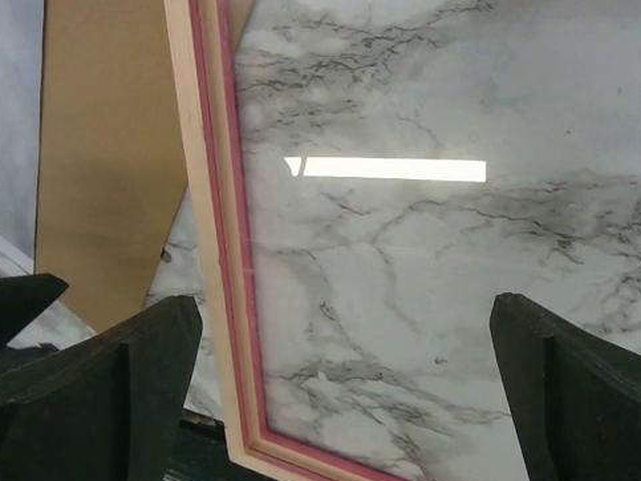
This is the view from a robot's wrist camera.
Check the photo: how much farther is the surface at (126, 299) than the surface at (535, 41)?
195 mm
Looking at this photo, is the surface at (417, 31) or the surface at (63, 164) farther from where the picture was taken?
The surface at (63, 164)
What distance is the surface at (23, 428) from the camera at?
76 mm
